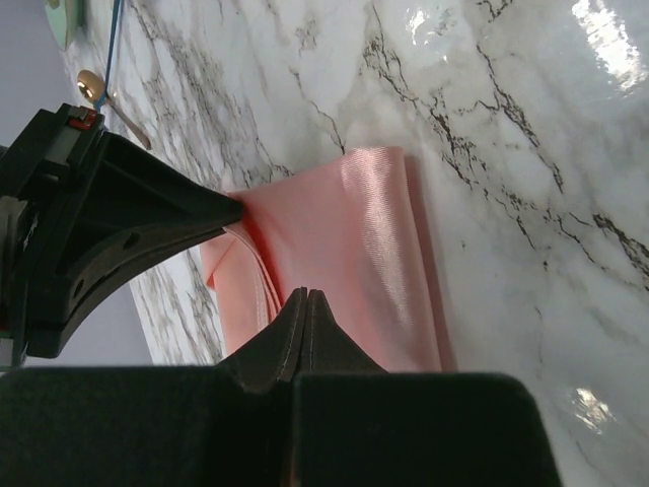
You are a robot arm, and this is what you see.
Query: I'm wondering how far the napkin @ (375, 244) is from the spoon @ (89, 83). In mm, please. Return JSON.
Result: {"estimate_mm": 475}
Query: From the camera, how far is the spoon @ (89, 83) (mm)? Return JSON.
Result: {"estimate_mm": 465}
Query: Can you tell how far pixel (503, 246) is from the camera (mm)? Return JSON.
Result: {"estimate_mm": 121}
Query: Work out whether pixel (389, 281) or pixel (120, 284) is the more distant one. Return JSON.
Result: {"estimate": "pixel (120, 284)"}
